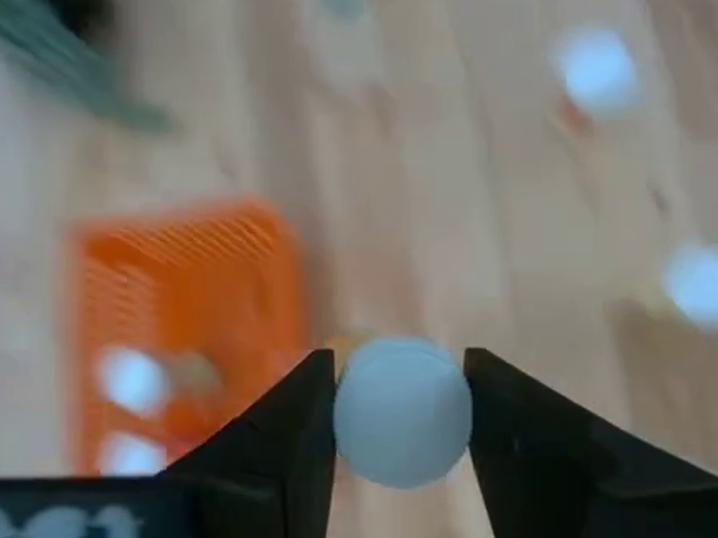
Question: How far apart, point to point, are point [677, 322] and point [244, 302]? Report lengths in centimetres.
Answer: Roughly 22.2 cm.

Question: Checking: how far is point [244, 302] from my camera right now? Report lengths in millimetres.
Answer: Roughly 305 mm.

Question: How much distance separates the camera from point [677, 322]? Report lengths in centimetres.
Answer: Roughly 25.5 cm.

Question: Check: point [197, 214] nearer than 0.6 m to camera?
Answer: Yes.

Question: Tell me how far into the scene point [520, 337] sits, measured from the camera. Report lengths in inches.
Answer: Roughly 10.6 in.

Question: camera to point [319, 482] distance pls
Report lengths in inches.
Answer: Roughly 3.2 in.

